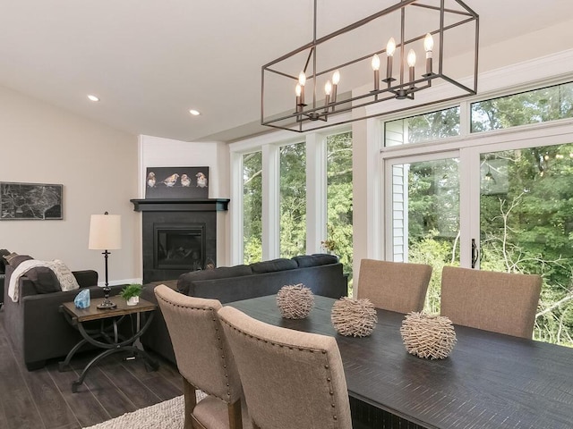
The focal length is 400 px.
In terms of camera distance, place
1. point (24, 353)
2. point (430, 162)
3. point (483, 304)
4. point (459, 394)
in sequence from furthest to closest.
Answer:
1. point (430, 162)
2. point (24, 353)
3. point (483, 304)
4. point (459, 394)

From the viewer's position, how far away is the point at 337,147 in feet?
18.1

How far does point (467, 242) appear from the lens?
11.9 ft

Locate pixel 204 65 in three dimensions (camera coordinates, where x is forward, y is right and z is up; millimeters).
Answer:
(4582, -943, 1717)

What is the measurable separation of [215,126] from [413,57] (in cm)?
496

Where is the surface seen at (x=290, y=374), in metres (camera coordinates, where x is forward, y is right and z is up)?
(1.08, 0.01, -0.44)

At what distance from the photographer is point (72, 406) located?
275 centimetres

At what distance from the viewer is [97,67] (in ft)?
16.5

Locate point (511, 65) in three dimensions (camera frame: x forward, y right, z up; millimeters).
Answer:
(3236, 1831, 1212)

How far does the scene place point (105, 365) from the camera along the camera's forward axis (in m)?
3.48

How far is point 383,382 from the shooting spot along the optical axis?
53.1 inches

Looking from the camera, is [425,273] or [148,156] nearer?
[425,273]

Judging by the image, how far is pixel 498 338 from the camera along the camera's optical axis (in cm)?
181

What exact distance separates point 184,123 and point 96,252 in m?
2.92

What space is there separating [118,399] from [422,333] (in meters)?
2.32

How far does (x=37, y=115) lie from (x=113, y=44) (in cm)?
327

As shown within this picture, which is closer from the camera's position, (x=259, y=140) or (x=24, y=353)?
(x=24, y=353)

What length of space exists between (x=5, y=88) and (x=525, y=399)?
791 cm

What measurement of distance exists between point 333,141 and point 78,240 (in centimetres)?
482

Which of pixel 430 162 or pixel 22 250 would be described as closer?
pixel 430 162

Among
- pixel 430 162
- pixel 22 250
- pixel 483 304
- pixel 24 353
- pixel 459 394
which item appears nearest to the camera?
pixel 459 394

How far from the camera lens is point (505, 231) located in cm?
342

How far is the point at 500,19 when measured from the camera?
301 cm
